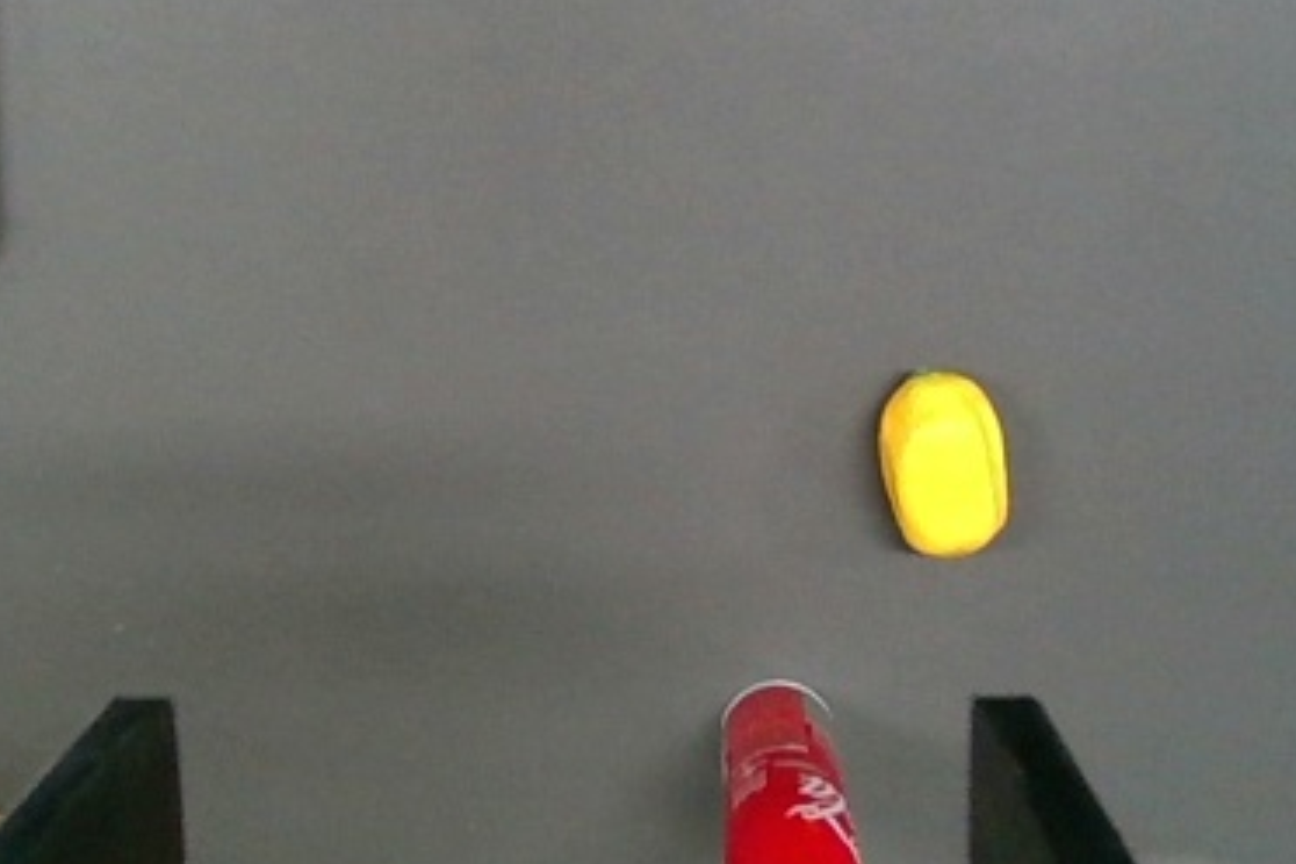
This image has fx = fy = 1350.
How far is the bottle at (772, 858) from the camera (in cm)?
49.7
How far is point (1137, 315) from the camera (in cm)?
59.2
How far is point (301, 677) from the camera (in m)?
0.62
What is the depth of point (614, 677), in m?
0.62
